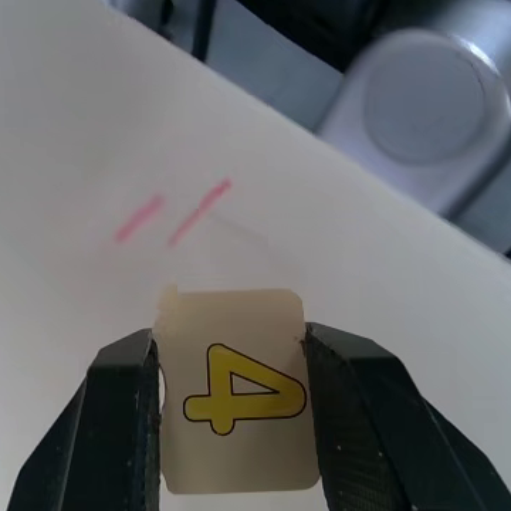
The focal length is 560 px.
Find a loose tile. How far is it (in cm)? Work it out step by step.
Pixel: (234, 393)
Edge pixels: (229, 291), (241, 492)
Apparent size = sqrt((241 - 229)^2 + (492 - 291)^2) = 201 px
Real size ≈ 3.4 cm
Depth = focal length * real size / apparent size = 560 * 3.4 / 201 = 9.5 cm
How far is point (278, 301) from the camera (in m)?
0.10
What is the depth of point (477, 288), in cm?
12.8
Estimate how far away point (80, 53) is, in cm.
16.0
